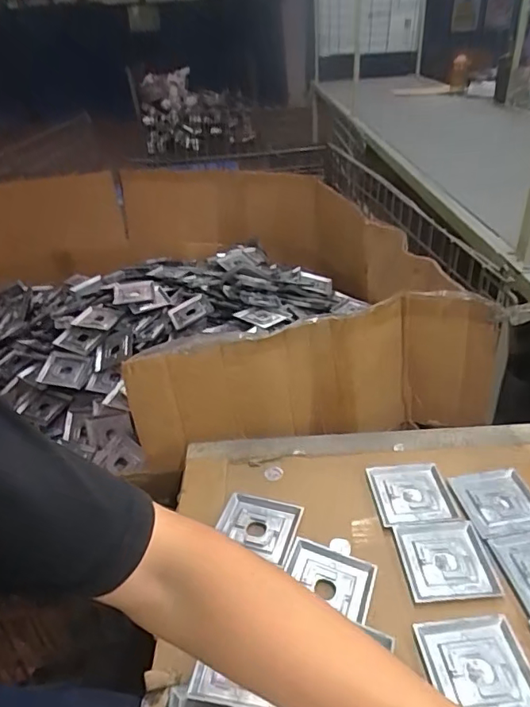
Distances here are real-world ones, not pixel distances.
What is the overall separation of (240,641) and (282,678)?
0.105 ft

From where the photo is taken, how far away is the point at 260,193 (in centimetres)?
141.5

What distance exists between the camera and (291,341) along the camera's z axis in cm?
72.5

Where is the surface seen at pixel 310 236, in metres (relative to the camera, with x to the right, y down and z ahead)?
(0.123, -0.316, 1.385)

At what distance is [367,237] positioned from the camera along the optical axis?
3.703 ft

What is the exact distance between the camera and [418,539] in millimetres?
568

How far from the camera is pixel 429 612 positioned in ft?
1.630

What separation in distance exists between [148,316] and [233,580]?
834mm

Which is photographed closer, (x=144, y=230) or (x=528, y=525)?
(x=528, y=525)

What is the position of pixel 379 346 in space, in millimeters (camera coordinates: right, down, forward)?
(171, -10, 767)

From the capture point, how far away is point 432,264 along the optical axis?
85.7 centimetres

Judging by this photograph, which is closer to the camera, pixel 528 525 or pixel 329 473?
pixel 528 525

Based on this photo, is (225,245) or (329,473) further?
(225,245)

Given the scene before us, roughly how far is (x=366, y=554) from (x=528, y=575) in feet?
0.537

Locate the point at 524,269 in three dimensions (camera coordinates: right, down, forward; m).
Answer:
(0.516, -0.166, 1.019)

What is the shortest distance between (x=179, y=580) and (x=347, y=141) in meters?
2.144

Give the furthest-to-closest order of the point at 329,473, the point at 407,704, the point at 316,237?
the point at 316,237, the point at 329,473, the point at 407,704

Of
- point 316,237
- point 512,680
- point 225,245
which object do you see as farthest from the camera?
point 225,245

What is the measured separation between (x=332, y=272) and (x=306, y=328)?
709 millimetres

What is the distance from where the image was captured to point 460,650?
0.467m

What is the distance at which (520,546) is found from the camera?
21.89 inches

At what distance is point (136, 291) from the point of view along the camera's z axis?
3.661ft

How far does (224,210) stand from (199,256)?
0.529ft
